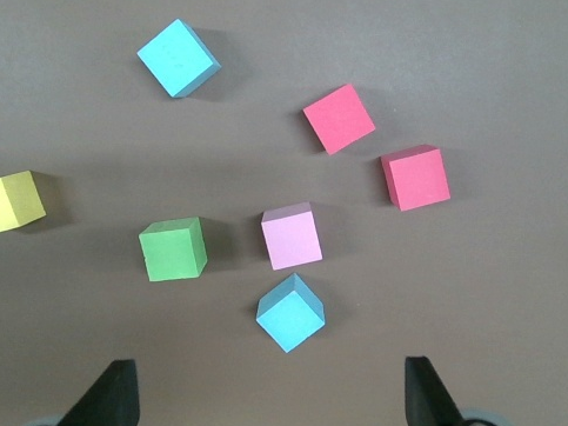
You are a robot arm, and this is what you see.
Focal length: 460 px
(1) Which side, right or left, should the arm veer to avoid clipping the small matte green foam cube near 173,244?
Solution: Right.
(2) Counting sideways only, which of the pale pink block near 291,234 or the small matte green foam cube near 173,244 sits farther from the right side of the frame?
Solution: The small matte green foam cube.
